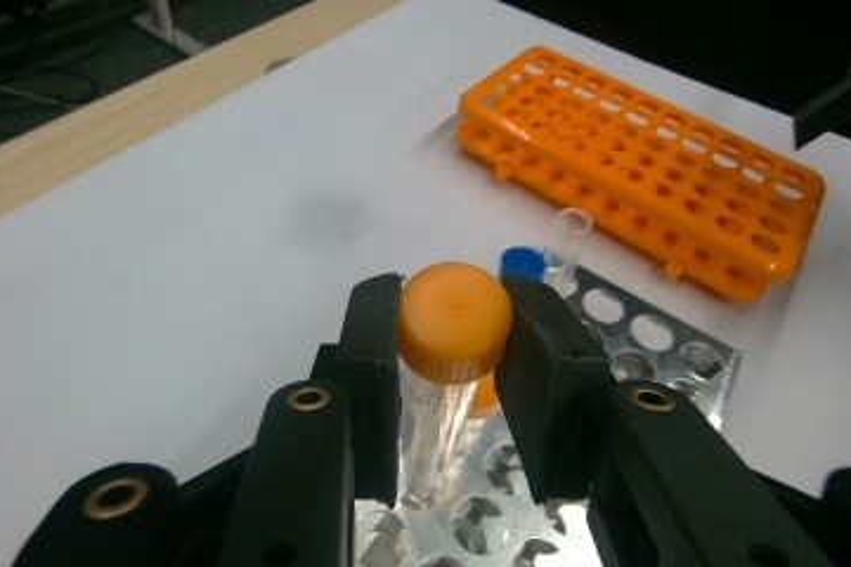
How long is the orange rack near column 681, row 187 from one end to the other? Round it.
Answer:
24 cm
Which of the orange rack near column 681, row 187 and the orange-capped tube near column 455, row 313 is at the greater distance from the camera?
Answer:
the orange rack
